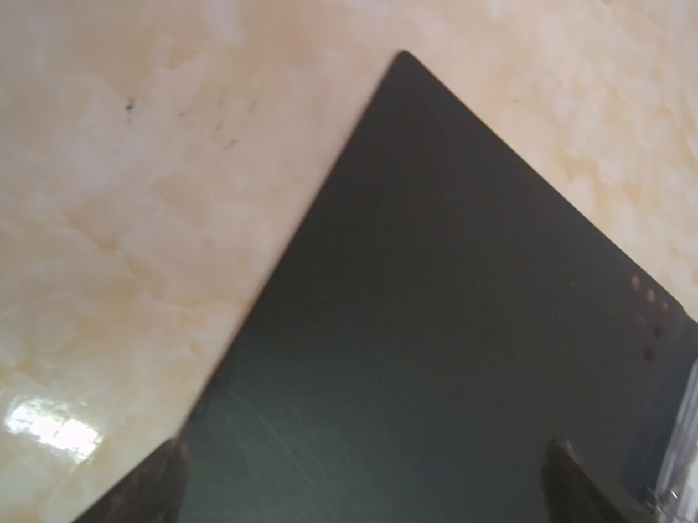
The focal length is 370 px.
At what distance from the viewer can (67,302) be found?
129 millimetres

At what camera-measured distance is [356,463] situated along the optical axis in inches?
6.39

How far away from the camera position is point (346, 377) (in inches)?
6.30

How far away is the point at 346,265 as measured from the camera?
0.520 ft

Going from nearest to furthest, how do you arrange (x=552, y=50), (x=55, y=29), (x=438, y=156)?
(x=55, y=29) → (x=438, y=156) → (x=552, y=50)

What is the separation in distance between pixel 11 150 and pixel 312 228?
101mm

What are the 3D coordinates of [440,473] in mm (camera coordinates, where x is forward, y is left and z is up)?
(176, -43, -93)

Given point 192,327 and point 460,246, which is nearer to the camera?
point 192,327

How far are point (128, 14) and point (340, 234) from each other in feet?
0.347

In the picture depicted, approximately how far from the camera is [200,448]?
0.142 metres

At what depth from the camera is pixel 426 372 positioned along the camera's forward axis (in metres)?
0.172

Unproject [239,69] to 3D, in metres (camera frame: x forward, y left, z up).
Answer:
(0.144, 0.042, 0.070)

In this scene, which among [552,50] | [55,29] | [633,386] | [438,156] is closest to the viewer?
[55,29]

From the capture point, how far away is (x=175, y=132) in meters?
0.138

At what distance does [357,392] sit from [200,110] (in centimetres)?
12.3

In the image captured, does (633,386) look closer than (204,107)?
No

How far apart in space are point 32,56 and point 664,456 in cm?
36.6

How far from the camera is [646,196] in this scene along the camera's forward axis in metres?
0.225

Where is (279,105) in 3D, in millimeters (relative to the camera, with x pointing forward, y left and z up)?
(150, 28, 59)

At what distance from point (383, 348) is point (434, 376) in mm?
30

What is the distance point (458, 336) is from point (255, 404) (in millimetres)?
95

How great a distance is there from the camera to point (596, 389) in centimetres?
20.8
